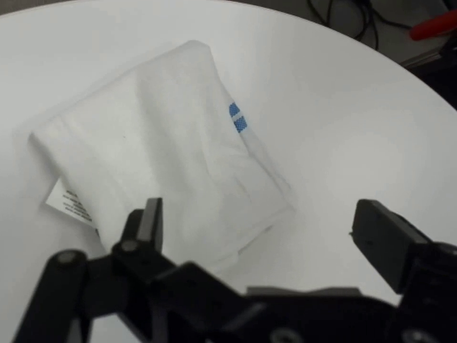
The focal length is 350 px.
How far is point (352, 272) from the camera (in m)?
0.35
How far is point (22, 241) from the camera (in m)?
0.28
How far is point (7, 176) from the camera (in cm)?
28.3
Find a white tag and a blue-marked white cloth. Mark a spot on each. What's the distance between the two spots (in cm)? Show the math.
White tag: at (63, 200), depth ≈ 28.9 cm
Blue-marked white cloth: at (153, 138), depth ≈ 30.9 cm
Difference in the image plane ≈ 9.0 cm
Depth difference = 30.9 - 28.9 = 2.0 cm
Total distance = sqrt(difference in the image plane^2 + depth difference^2) = sqrt(9.0^2 + 2.0^2) = 9.2 cm
